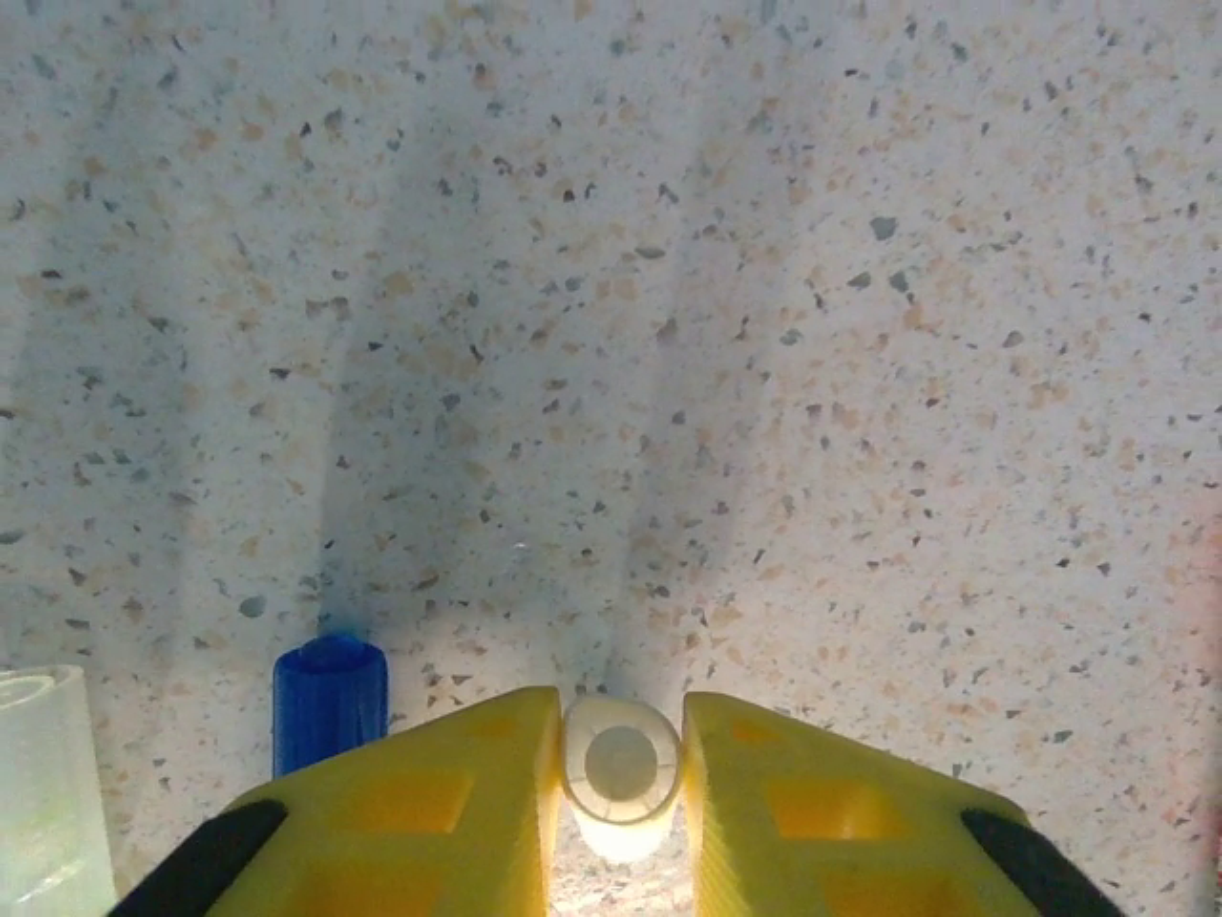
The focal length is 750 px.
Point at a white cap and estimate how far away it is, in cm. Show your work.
Location: (621, 746)
Endpoints: (621, 700), (621, 860)
Size in the image = 860 - 700 = 160 px
Real size: about 2.1 cm
Depth = focal length * real size / size in the image = 750 * 2.1 / 160 = 9.8 cm
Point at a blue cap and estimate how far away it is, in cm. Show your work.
Location: (329, 682)
Endpoints: (273, 705), (386, 705)
Size in the image = 386 - 273 = 113 px
Real size: about 1.5 cm
Depth = focal length * real size / size in the image = 750 * 1.5 / 113 = 10.0 cm
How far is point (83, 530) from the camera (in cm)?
10.0
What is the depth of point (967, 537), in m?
0.12
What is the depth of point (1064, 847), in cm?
13.5
